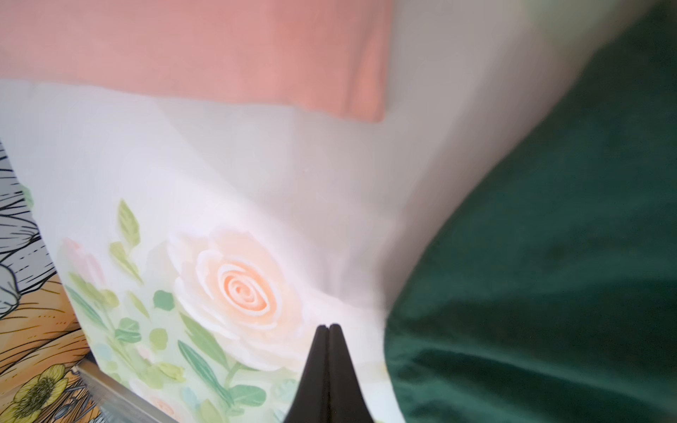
**Question:** Tell me the distance from the viewpoint to the spot at pixel column 62, row 348. (Unit: mm)
**Answer:** 278 mm

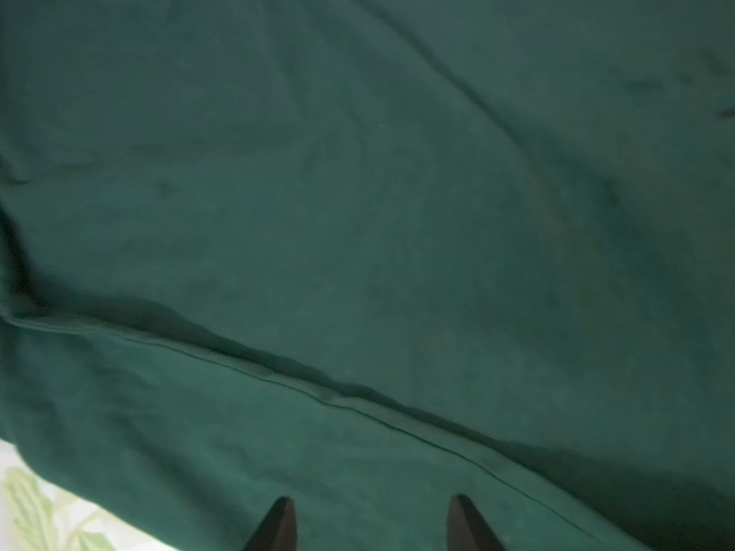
**Question:** Tell me the distance from the viewpoint to the spot at pixel column 73, row 403. (Unit: mm)
**Answer:** 206 mm

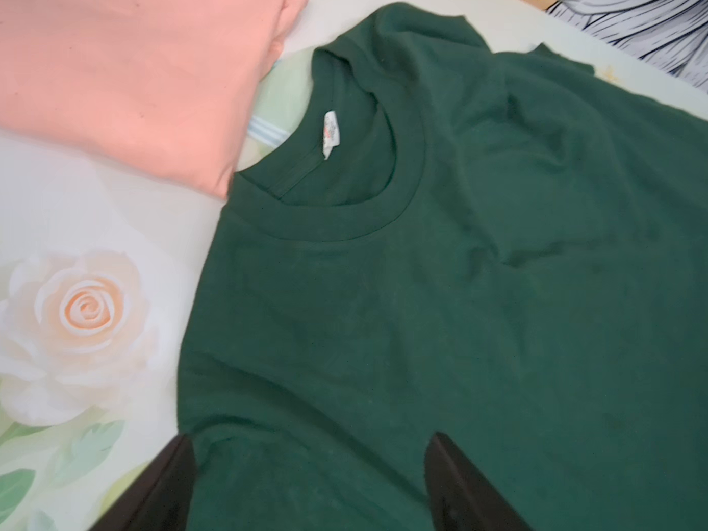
**Question:** Tell me the distance from the viewpoint to the spot at pixel column 205, row 372. (Unit: mm)
**Answer:** 195 mm

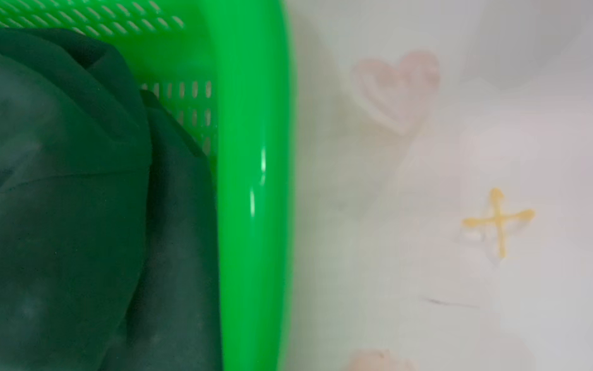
**Question:** Tell me the distance from the viewpoint to the spot at pixel column 393, row 241. (Unit: mm)
**Answer:** 198 mm

